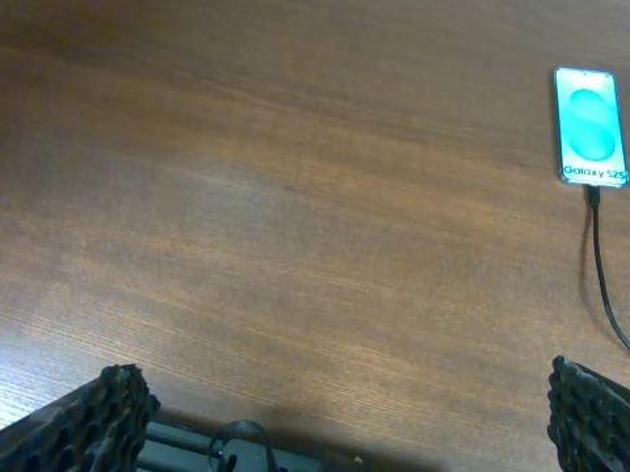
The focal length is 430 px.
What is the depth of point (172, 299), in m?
0.388
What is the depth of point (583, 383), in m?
0.085
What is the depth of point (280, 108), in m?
0.463
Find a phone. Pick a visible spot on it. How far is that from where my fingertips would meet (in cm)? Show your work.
Where the fingertips would meet: pixel (350, 387), depth ≈ 9.5 cm
Phone: pixel (593, 161), depth ≈ 45.2 cm
Ahead = object depth - fingertip depth = 45.2 - 9.5 = 35.7 cm
Right of the fingertips ≈ 25.7 cm
Down from the fingertips ≈ -11.3 cm
Straight-line distance = √(ahead² + right² + down²) = √(35.7² + 25.7² + (-11.3)²) = 45.4 cm
